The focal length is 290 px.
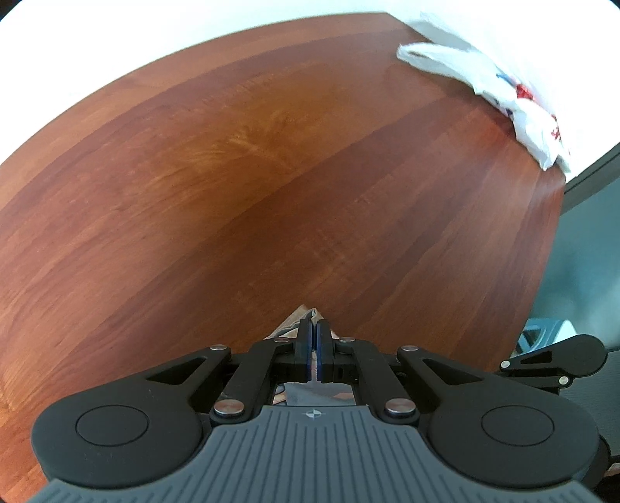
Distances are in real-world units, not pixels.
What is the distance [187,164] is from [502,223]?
0.442 meters

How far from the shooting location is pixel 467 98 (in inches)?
19.62

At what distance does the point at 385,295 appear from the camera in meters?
0.292

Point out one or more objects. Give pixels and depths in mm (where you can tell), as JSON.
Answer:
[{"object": "white plastic bag", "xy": [500, 85], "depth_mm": 402}, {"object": "cloth", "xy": [298, 315]}]

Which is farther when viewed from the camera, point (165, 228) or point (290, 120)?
point (290, 120)

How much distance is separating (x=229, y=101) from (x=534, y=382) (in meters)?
0.448

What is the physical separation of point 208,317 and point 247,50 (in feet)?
1.412

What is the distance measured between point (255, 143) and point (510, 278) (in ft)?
1.269

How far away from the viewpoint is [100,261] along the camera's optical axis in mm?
233

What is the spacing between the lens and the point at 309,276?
0.920ft

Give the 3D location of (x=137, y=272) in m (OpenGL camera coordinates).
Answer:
(-0.171, -0.016, -0.241)

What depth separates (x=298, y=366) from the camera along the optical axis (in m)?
0.090

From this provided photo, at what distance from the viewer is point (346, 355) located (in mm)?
98

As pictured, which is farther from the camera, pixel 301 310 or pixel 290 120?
pixel 290 120

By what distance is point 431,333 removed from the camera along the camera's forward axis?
28.7 cm

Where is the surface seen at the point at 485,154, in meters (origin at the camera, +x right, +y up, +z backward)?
(0.302, 0.178, -0.430)

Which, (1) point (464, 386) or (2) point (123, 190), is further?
(2) point (123, 190)

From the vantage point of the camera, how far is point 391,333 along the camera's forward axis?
10.93 inches
